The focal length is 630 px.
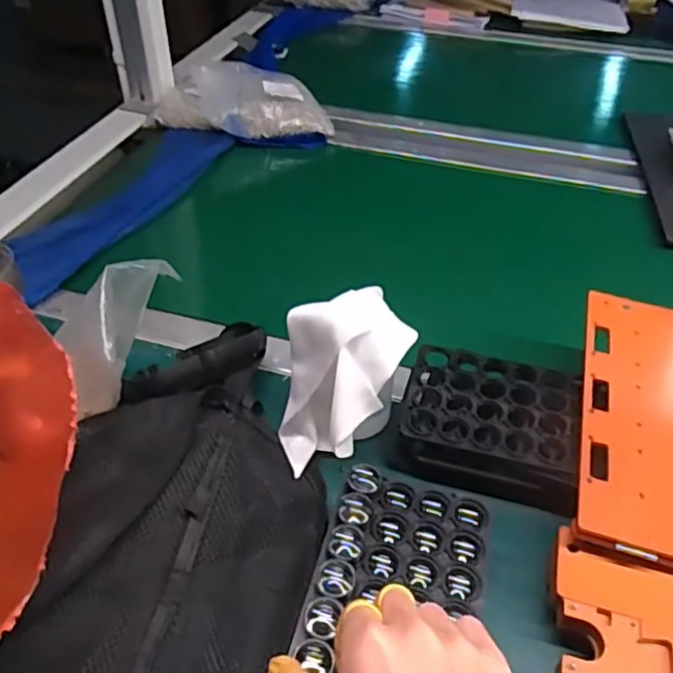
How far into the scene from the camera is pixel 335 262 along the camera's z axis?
946 millimetres

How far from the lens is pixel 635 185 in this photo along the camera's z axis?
32.25 inches

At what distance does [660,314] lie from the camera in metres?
0.535

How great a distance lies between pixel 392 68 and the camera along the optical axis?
1.314m

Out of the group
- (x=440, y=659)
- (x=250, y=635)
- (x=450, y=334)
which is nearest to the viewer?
(x=440, y=659)

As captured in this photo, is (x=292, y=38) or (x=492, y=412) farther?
(x=292, y=38)

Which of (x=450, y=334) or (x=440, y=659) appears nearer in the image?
(x=440, y=659)

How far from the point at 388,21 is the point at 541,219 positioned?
2.289 feet

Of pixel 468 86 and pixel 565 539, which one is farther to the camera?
pixel 468 86

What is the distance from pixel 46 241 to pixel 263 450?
39.3 cm

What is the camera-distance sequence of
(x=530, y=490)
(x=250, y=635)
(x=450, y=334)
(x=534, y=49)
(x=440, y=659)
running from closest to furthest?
(x=440, y=659) → (x=250, y=635) → (x=530, y=490) → (x=450, y=334) → (x=534, y=49)

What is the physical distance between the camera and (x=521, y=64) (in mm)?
1273

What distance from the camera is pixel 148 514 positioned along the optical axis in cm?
43.4

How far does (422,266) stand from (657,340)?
1.393 ft

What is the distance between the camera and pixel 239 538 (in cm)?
43.7

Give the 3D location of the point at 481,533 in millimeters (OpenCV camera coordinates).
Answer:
(93, 127, 404)

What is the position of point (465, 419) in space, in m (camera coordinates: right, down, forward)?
(0.098, 0.063, 0.479)

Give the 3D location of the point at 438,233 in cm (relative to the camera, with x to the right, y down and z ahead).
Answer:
(14.3, -14.4, 88.4)

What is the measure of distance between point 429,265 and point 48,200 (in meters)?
0.510

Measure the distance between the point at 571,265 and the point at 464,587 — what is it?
1.763 ft

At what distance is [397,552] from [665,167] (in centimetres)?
69.1

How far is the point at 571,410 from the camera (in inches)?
19.01

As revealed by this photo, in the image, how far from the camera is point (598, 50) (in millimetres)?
1241
